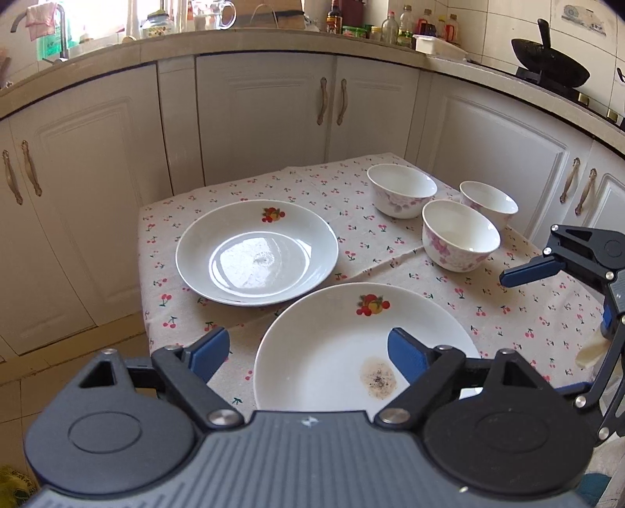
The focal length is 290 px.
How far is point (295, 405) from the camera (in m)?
0.20
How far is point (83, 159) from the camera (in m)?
0.47
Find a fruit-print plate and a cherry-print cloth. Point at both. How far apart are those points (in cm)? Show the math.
Fruit-print plate: at (252, 253), depth ≈ 34.5 cm
Cherry-print cloth: at (545, 320), depth ≈ 27.5 cm
Offset in the image plane ≈ 37.9 cm
Depth offset = 34.5 − 27.5 = 7.0 cm
Distance = √(offset in the image plane² + depth offset²) = √(37.9² + 7.0²) = 38.5 cm
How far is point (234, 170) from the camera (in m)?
0.72
